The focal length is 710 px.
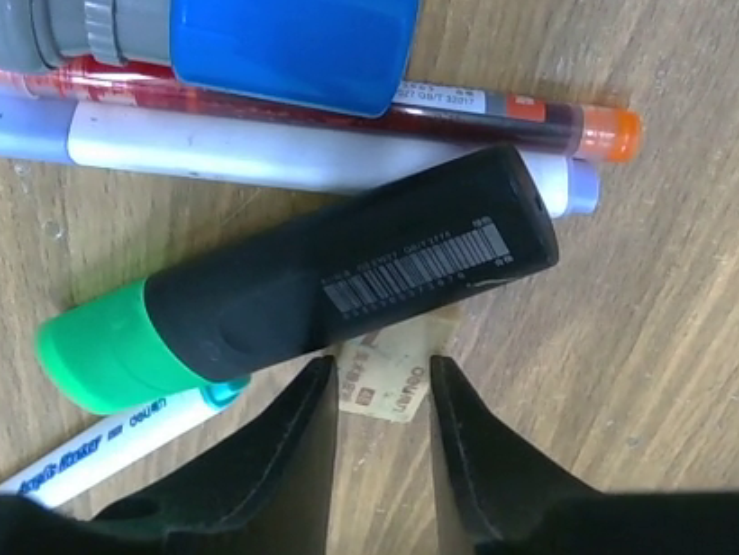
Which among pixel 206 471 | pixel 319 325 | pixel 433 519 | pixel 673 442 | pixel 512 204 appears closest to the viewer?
pixel 206 471

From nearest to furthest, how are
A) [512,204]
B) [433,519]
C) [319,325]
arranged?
[512,204] < [319,325] < [433,519]

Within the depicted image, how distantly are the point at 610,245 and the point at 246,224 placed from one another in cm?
7.5

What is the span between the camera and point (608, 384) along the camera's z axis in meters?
0.173

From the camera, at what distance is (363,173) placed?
4.85 inches

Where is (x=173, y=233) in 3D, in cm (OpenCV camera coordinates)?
(-3.9, -0.9, 14.4)

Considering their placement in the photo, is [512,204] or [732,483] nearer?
[512,204]

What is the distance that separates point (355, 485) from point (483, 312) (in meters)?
0.070

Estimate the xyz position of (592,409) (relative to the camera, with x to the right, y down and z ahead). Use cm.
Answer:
(5.7, 3.4, 17.9)

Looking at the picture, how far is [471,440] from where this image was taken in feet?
0.314

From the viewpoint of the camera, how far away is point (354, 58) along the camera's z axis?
0.096 meters

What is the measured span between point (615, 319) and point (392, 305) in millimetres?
64

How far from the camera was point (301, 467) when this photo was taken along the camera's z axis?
100 millimetres

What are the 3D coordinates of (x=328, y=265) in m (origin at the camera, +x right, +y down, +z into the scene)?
(-0.007, -0.002, 0.120)

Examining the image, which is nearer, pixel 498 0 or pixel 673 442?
pixel 498 0

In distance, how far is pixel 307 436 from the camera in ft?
0.339

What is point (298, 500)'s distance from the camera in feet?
0.318

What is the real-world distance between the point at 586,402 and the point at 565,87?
0.283 feet

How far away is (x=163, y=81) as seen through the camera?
0.115 meters

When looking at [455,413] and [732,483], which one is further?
[732,483]

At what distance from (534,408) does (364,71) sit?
0.361 feet

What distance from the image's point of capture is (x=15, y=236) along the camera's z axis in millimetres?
145

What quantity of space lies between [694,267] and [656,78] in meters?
0.047
